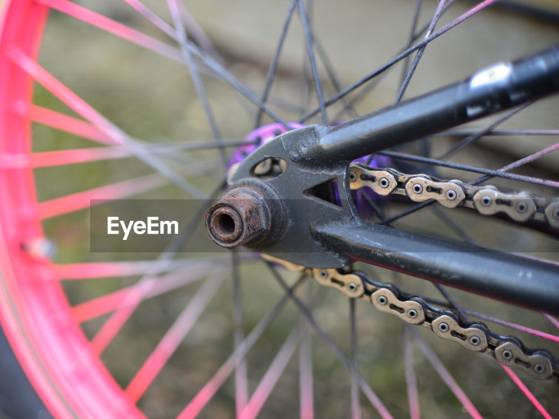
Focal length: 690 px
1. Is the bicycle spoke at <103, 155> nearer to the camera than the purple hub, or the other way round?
The purple hub.
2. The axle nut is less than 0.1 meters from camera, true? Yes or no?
No.
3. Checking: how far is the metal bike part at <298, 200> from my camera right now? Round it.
0.30 meters.
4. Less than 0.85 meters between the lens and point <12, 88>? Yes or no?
Yes.
